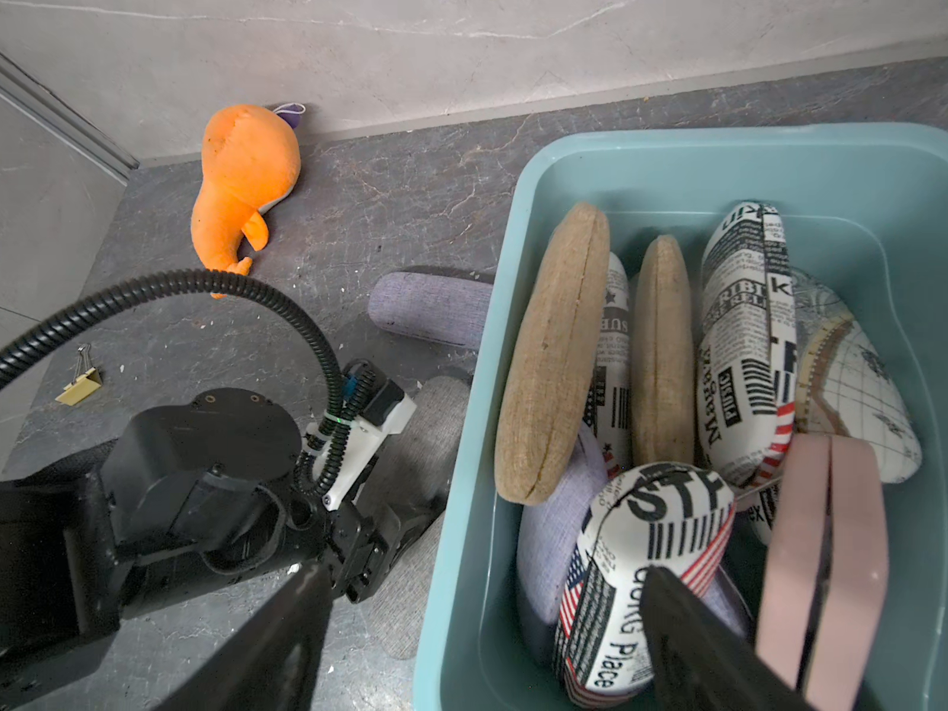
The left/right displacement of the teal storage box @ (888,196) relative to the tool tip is 21.4 cm to the right.
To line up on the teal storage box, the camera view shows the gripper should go up.
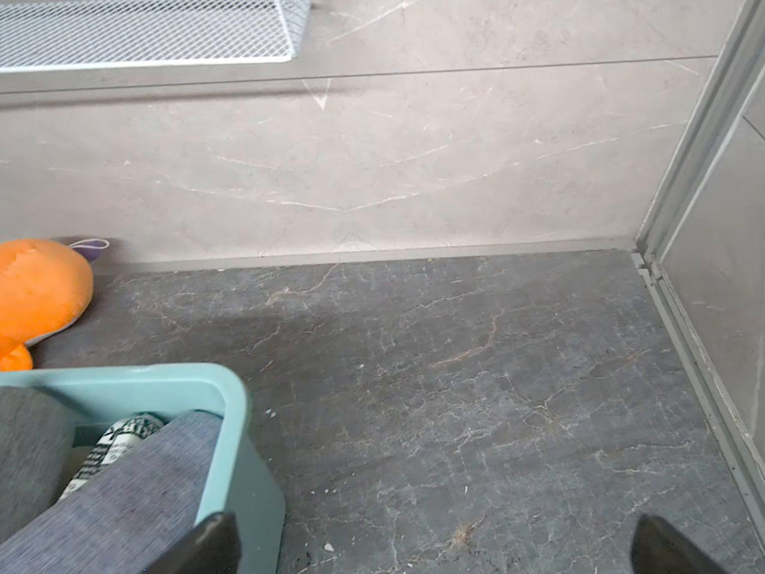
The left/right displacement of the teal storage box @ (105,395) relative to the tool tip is 23.3 cm to the left.
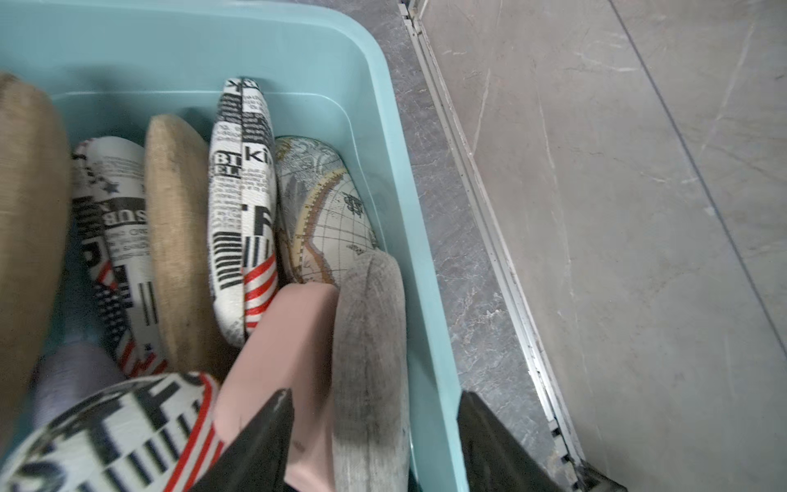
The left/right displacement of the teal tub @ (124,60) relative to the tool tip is 15.0 cm to the left.
